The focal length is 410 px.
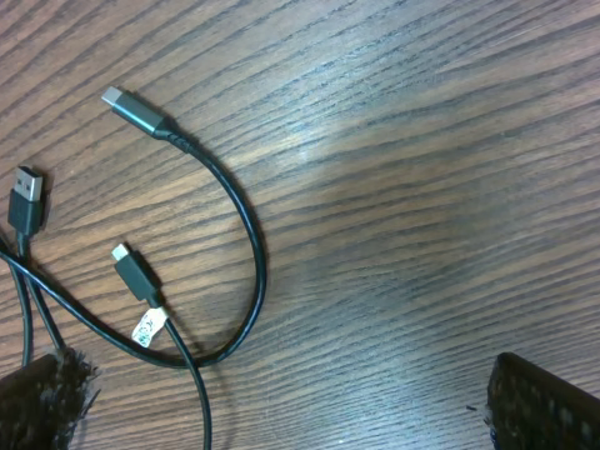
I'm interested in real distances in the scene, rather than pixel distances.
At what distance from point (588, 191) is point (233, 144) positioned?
0.139 m

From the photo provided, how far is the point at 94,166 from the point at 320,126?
0.105 metres

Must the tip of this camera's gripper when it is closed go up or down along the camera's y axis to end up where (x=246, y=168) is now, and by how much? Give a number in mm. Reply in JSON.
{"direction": "up", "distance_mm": 58}

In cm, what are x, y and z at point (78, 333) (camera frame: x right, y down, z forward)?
(-11.3, 5.5, 20.3)

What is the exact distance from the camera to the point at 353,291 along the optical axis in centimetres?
17.5

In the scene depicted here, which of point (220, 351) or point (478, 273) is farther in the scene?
point (220, 351)

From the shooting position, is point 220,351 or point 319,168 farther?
point 220,351

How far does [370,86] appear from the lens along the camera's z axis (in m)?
0.157

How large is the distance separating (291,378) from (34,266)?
13.9 centimetres

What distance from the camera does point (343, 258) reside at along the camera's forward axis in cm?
17.3

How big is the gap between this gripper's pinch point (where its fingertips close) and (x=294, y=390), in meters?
0.104

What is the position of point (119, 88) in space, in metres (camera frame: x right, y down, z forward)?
(-0.078, -0.059, 0.173)

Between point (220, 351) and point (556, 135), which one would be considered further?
point (220, 351)

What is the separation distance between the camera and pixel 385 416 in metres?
0.185

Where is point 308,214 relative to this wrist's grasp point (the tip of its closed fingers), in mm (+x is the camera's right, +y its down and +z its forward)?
(5, -39, 76)

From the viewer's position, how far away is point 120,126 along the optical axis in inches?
6.95

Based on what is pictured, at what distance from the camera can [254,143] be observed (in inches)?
6.64

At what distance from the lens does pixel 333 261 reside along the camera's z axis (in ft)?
0.570

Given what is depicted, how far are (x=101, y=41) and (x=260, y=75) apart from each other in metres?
0.071

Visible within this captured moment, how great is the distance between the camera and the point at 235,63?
16.3 centimetres

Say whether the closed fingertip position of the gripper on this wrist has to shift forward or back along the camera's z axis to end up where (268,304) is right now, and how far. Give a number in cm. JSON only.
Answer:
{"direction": "forward", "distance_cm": 8.8}

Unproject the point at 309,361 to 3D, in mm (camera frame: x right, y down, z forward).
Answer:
(4, 62, 185)

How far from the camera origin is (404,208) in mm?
164

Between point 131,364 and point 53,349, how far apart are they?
4.5cm

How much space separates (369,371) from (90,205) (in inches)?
5.86
